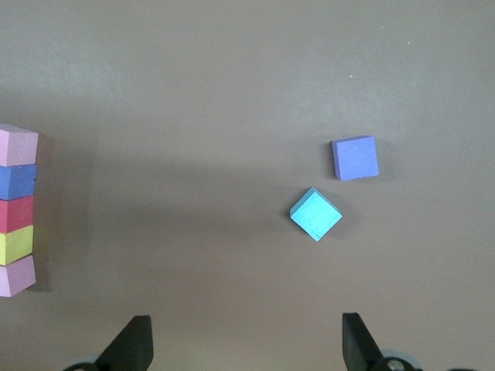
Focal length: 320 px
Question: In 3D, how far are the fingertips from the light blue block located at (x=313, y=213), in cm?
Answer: 37.2 cm away.

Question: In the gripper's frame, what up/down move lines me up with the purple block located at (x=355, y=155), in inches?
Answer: Move the gripper 3.5 in up.

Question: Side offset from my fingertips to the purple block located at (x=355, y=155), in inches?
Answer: It's 5.8 in right.

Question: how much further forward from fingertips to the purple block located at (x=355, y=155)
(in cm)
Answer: Around 34.7 cm to go.

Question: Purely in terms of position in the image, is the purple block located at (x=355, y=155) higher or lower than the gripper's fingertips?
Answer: In the image, the purple block located at (x=355, y=155) appears higher than the gripper's fingertips.

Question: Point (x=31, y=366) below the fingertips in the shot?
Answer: Yes.

